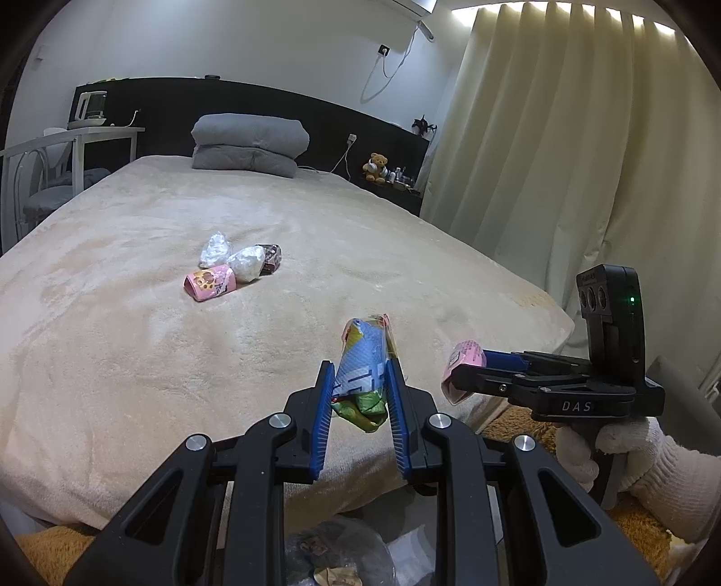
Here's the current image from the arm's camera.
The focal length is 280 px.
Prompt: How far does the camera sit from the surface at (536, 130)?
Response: 1.202 meters

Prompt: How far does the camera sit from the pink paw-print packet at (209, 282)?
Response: 0.307 meters

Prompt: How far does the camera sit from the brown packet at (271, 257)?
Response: 0.410 meters

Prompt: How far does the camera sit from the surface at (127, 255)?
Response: 0.305 meters

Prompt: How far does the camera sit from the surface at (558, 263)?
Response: 1.113 meters

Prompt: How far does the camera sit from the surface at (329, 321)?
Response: 0.338 meters

